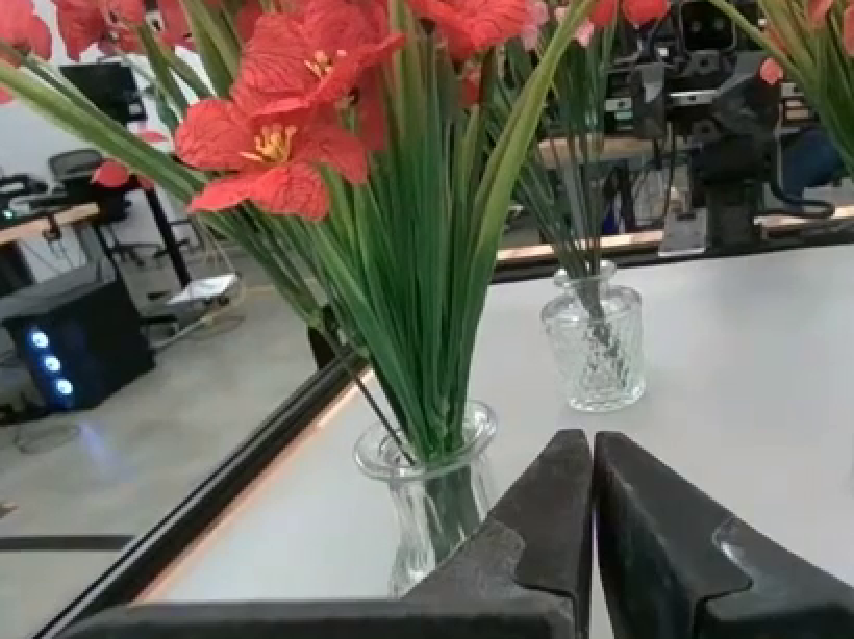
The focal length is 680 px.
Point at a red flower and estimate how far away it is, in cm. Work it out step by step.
Position in the image: (273, 152)
Opposite edges: (178, 152), (367, 168)
Size in pixels = sqrt((367 - 178)^2 + (168 - 152)^2) = 190 px
True size ≈ 3.7 cm
Depth = focal length * true size / size in pixels = 680 * 3.7 / 190 = 13.2 cm
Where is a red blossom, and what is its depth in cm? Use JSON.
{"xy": [459, 7], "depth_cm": 13.0}
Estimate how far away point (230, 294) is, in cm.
428.3
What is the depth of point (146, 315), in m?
3.759
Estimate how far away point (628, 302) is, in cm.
47.2
